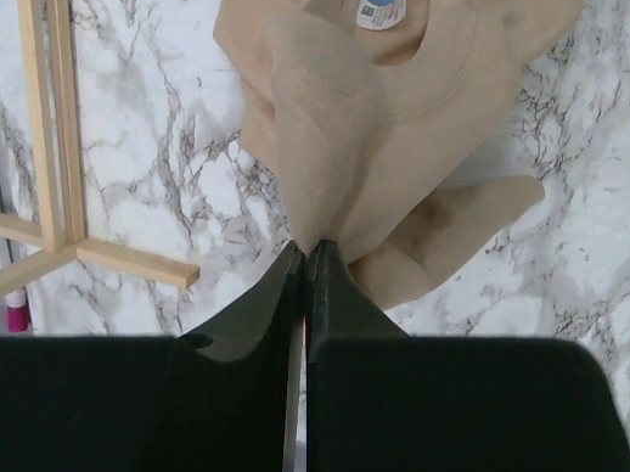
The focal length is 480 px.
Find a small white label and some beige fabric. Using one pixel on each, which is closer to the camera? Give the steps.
Small white label: at (373, 16), depth ~ 26.1 cm
Beige fabric: at (363, 118), depth ~ 15.2 cm
Depths: 15.2 < 26.1
Closer to the camera: beige fabric
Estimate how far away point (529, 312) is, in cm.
38.0
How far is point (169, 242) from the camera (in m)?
0.461
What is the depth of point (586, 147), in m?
0.333
